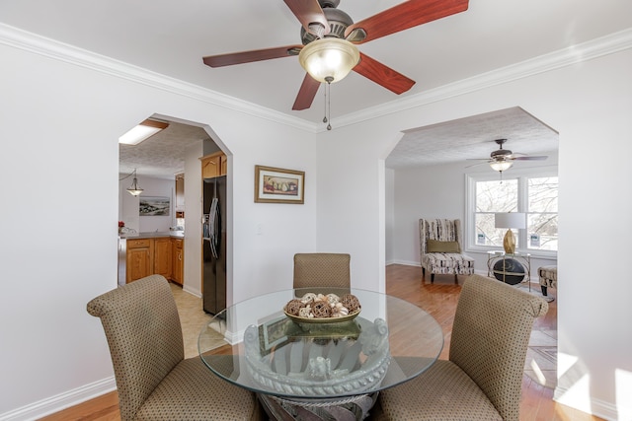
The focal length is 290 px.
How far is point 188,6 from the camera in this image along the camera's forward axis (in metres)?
1.56

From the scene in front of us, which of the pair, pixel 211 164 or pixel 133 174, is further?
pixel 133 174

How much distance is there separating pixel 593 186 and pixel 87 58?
3510 millimetres

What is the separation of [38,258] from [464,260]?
559 cm

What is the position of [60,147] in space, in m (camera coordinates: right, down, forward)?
(-1.70, -0.42, 1.96)

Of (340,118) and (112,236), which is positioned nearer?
(112,236)

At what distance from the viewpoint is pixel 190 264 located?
4637mm

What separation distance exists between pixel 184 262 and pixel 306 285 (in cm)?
319

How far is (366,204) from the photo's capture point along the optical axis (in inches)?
126

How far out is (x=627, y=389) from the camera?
180cm

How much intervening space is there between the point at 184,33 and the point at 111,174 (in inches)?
44.7

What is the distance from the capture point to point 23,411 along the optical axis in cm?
181

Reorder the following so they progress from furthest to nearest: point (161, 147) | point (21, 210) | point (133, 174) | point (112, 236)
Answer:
1. point (133, 174)
2. point (161, 147)
3. point (112, 236)
4. point (21, 210)

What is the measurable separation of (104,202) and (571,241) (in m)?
3.28

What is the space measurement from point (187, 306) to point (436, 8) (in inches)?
166

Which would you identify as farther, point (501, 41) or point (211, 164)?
point (211, 164)

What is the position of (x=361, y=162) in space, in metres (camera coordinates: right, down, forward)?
(0.50, -0.53, 3.23)

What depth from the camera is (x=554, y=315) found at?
3605mm

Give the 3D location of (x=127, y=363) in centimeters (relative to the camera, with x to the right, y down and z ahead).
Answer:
(-76, 62, 119)

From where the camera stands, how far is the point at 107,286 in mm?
2137

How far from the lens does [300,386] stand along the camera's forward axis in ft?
3.54

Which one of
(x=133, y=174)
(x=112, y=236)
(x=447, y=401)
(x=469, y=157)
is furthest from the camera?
(x=133, y=174)

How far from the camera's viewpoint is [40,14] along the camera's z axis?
163 centimetres
